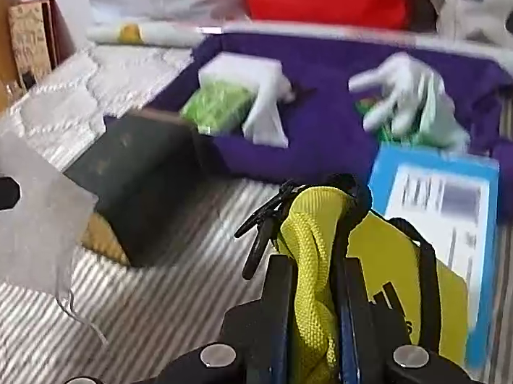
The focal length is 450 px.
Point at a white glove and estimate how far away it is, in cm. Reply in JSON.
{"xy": [412, 86], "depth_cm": 37.9}
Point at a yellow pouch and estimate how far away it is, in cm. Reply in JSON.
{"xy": [387, 252], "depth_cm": 13.5}
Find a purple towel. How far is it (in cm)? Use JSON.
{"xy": [323, 122], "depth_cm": 43.7}
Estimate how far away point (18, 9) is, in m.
0.846
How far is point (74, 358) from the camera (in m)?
0.257
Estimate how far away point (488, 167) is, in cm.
29.6
